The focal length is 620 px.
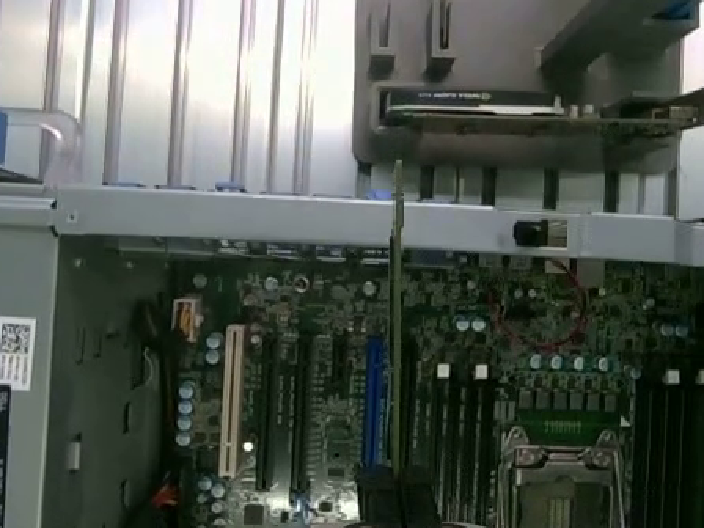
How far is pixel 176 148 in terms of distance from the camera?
1.273 ft

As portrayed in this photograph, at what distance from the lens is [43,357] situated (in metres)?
0.222

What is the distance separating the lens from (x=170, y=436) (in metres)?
0.362

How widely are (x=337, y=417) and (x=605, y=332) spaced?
0.170 m

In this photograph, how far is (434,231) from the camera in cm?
22.0

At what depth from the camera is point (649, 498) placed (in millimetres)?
368

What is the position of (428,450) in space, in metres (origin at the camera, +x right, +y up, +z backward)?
(0.045, -0.110, -0.367)

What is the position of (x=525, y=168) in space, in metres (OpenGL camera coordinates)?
(0.111, 0.061, -0.393)

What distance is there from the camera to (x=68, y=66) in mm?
387

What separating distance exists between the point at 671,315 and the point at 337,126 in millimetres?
237

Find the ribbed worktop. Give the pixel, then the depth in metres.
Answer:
[179,13], 0.390 metres

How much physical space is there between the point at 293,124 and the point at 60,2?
166 millimetres

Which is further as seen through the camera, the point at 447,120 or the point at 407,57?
the point at 407,57

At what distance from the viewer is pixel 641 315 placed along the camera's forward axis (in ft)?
1.223

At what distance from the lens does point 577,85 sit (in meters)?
0.387

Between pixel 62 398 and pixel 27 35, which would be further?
pixel 27 35

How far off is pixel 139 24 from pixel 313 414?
26.5cm
